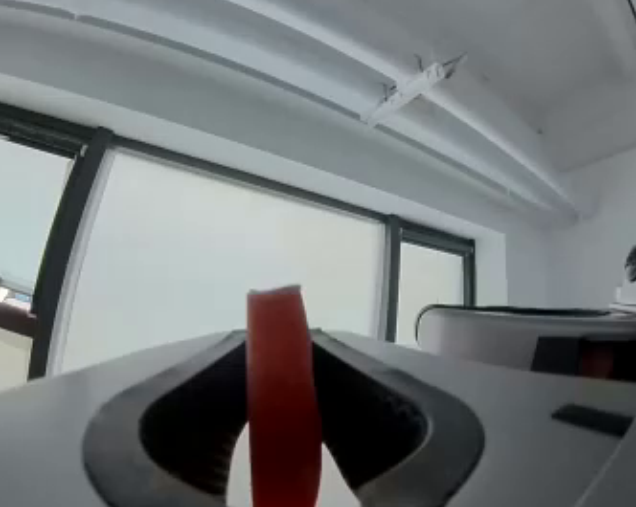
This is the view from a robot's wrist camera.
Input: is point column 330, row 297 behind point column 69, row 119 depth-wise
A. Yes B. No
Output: A. Yes
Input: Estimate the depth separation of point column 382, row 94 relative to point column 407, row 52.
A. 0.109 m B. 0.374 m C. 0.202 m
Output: C. 0.202 m
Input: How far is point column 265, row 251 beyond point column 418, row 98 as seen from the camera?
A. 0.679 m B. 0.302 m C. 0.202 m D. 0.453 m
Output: B. 0.302 m
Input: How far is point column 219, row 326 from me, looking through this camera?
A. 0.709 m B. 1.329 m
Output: B. 1.329 m
